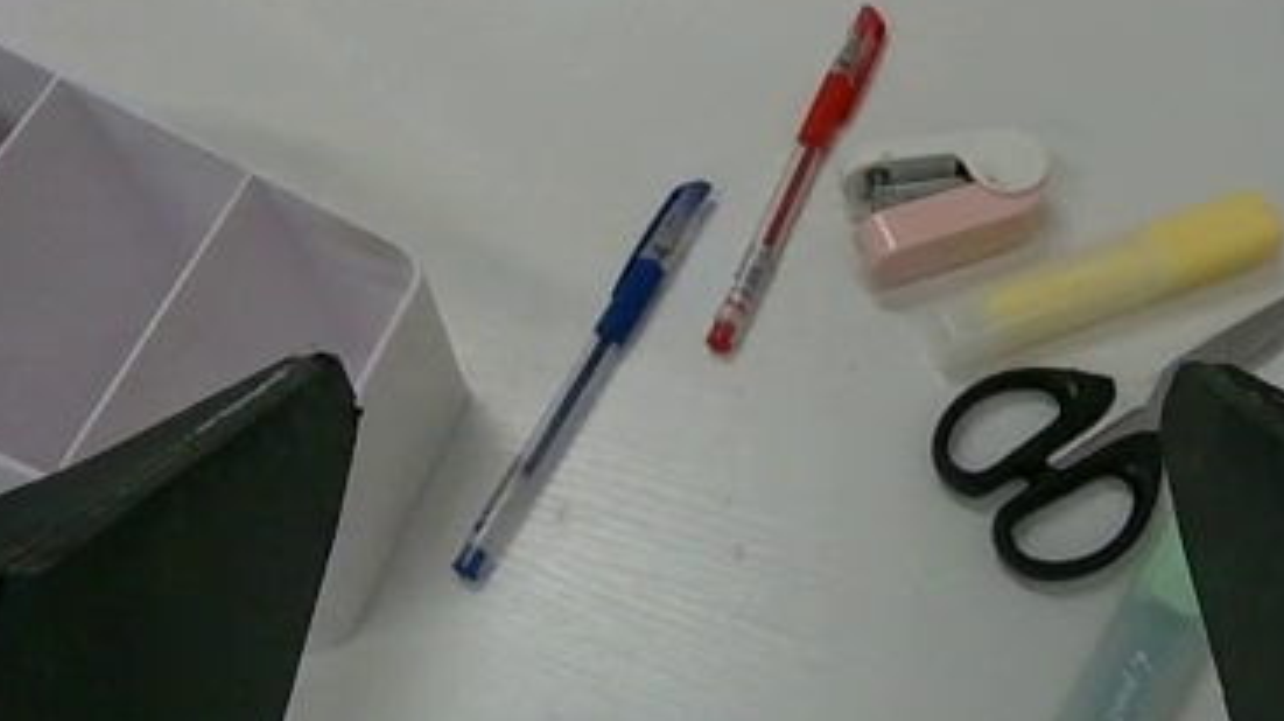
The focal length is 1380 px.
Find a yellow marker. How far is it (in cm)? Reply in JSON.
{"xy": [1198, 246], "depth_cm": 42.6}
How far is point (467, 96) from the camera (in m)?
0.49
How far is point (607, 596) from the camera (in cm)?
38.6
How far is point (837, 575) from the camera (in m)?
0.39
